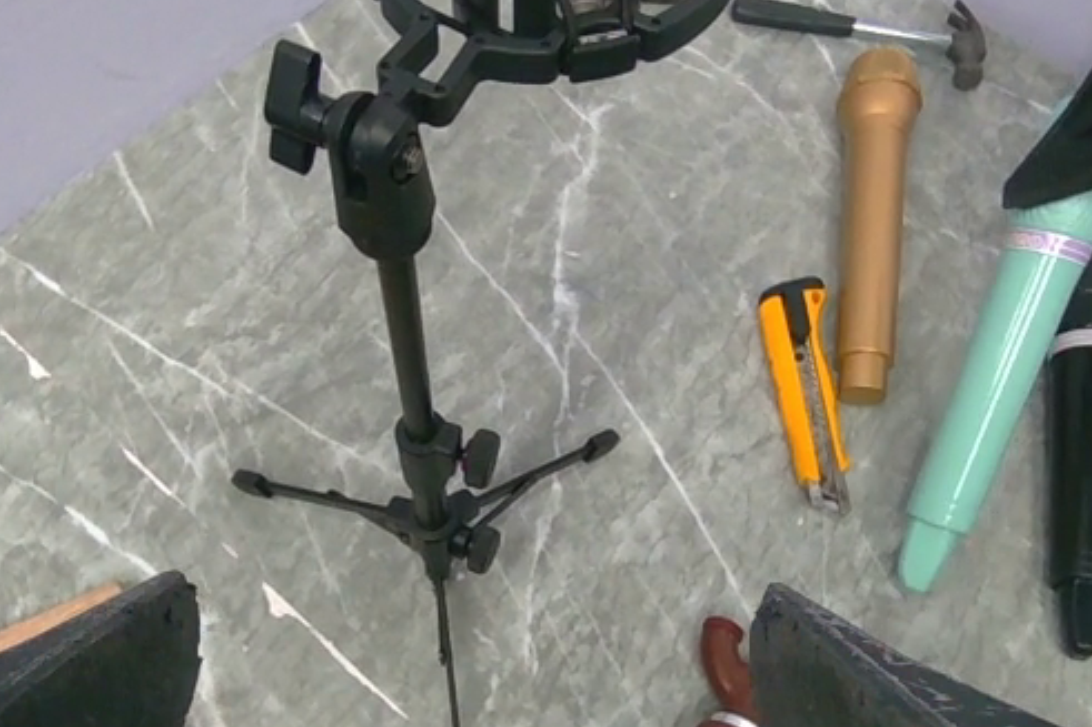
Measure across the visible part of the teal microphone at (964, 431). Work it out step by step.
Real size ≈ 18.9 cm
Opposite edges: (898, 574), (1075, 195)
Size in the image = √((1075 - 898)² + (574 - 195)²) = 418 px
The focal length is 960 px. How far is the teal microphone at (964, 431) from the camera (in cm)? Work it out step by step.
Distance = focal length × real size / size in the image = 960 × 18.9 / 418 = 43.4 cm
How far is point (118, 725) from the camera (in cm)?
11.8
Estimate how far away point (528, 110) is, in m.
0.61
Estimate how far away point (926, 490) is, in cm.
46.5
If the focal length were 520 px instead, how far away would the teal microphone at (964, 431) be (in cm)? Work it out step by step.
Distance = focal length × real size / size in the image = 520 × 18.9 / 418 = 23.5 cm
